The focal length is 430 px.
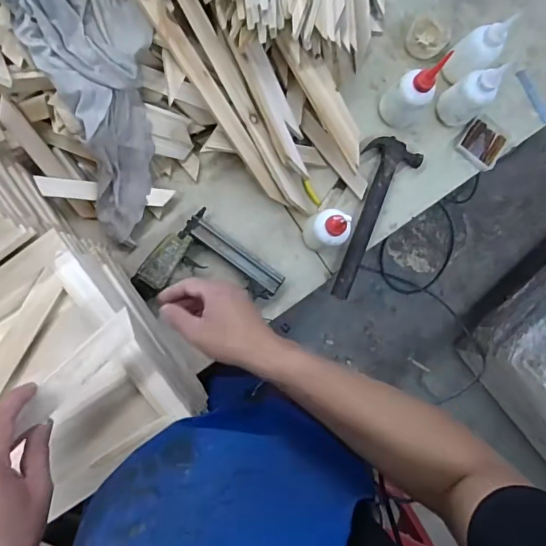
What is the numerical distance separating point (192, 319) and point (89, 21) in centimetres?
41.1

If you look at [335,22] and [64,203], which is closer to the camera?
[335,22]

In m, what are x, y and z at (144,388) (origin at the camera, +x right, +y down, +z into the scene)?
(-0.137, 0.124, 0.464)

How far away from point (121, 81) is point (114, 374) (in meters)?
0.376

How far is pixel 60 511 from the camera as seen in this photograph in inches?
17.67

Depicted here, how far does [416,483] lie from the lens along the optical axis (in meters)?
0.392

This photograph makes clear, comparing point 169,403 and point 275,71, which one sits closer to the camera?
point 169,403

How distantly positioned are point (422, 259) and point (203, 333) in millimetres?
1119

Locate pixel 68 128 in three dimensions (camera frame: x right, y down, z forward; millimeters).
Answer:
(-270, -192, 575)

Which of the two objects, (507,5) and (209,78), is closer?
(209,78)

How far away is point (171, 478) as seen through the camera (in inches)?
14.97

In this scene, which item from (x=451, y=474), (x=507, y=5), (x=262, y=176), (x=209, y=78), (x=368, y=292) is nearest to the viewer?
(x=451, y=474)

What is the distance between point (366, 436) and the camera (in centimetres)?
41.8

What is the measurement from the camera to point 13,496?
332 mm

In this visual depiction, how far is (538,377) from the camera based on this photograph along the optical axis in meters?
1.084

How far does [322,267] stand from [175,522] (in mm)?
458

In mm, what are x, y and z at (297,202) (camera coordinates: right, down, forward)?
(38, -111, 682)

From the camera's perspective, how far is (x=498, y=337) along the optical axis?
3.922ft

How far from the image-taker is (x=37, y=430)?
0.396 m

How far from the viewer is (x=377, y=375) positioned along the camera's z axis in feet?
4.635

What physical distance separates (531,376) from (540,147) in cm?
84.6

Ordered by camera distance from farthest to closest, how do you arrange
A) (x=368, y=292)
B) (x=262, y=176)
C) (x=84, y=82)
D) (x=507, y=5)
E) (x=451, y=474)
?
(x=368, y=292)
(x=507, y=5)
(x=262, y=176)
(x=84, y=82)
(x=451, y=474)

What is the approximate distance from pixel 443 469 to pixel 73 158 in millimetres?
638
